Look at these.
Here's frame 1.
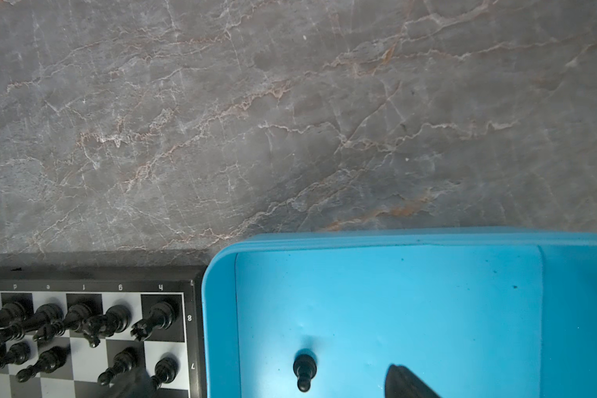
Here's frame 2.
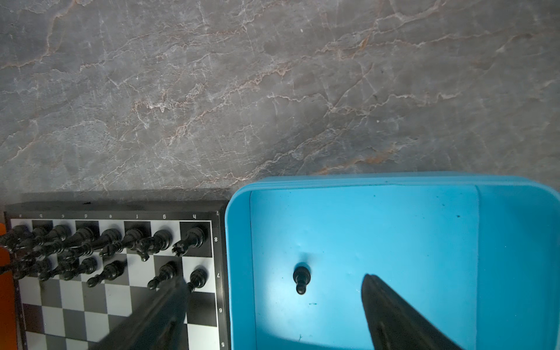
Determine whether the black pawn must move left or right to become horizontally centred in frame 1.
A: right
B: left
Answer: A
